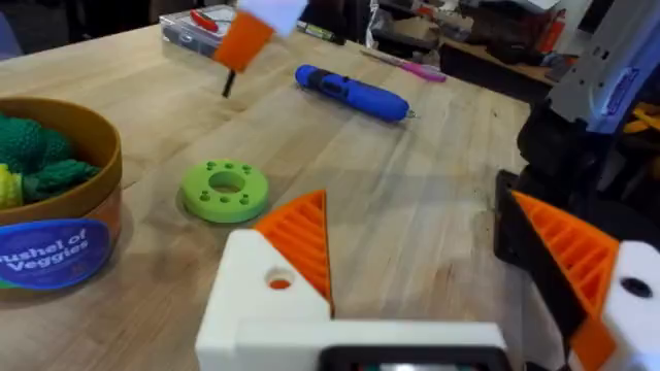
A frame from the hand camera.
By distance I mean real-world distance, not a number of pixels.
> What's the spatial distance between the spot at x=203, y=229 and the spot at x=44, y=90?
approximately 32.7 cm
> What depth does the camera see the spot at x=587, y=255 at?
approximately 12.7 cm
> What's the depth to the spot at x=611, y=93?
approximately 34.5 cm
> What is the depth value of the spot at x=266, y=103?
approximately 59.8 cm
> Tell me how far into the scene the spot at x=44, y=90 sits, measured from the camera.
approximately 49.1 cm
